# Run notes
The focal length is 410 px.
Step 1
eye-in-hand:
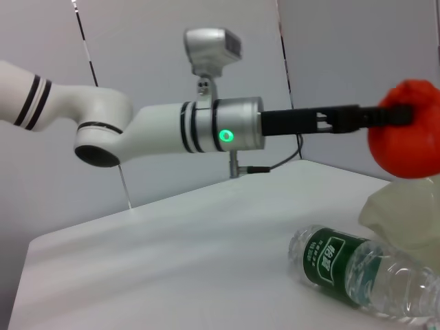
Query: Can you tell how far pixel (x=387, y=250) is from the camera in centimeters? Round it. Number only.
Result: 38
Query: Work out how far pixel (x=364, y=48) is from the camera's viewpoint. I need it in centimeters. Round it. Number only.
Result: 68
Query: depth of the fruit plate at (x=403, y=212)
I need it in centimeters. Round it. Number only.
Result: 50
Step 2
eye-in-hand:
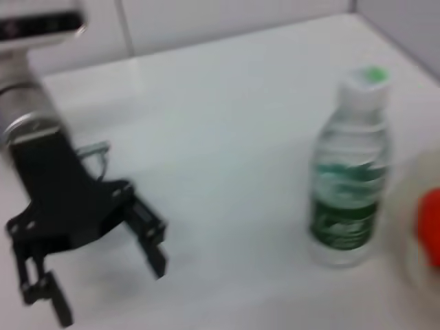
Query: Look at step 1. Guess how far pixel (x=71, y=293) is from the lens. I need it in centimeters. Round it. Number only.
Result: 53
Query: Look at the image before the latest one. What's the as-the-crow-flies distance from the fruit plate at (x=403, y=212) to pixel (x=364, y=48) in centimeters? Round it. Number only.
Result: 31
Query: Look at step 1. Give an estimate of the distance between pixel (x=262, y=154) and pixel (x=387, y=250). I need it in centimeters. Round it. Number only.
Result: 58
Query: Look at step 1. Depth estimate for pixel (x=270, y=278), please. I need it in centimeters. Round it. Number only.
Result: 47
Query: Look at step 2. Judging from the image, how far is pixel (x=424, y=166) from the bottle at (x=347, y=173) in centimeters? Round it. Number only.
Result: 13
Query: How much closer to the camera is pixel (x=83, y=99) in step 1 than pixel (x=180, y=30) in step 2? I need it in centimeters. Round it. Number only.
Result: 24
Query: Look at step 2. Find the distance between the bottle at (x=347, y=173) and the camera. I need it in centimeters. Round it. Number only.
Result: 30
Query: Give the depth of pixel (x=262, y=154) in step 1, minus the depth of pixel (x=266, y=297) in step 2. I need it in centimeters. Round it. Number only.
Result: 58
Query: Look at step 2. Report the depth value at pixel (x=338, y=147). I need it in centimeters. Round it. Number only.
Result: 30
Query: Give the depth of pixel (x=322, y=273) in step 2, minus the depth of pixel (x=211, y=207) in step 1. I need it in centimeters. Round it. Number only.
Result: -37
